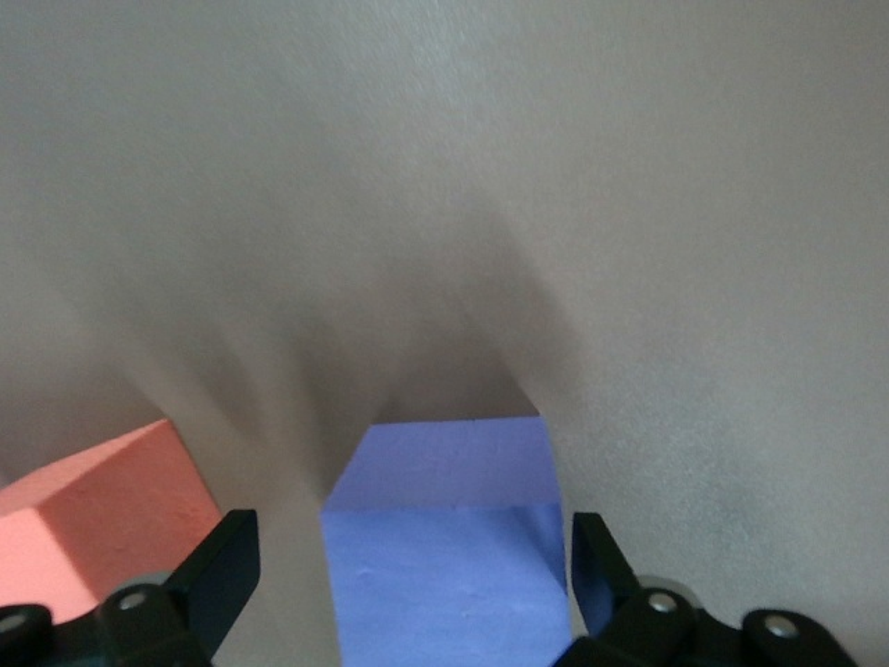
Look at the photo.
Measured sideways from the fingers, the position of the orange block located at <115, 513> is 89 millimeters left.
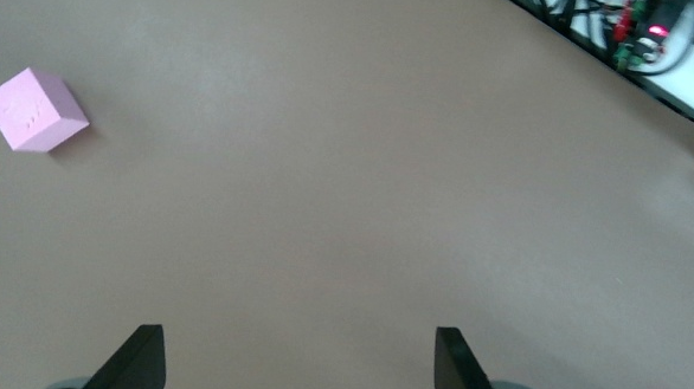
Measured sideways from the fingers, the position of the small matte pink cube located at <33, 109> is 292 millimeters left.
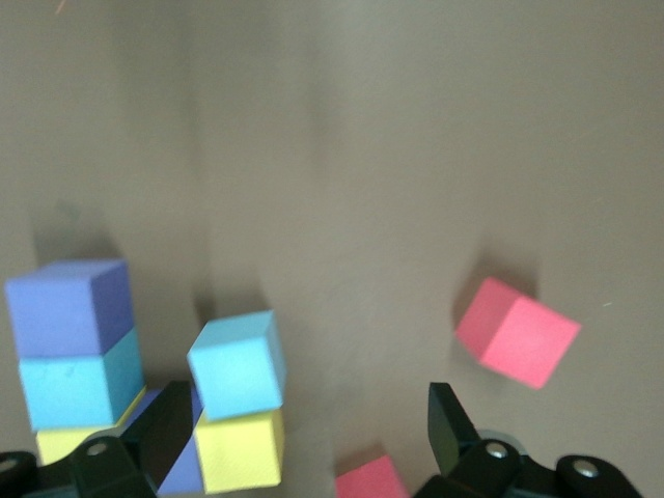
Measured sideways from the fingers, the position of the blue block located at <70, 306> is 179 millimeters left.
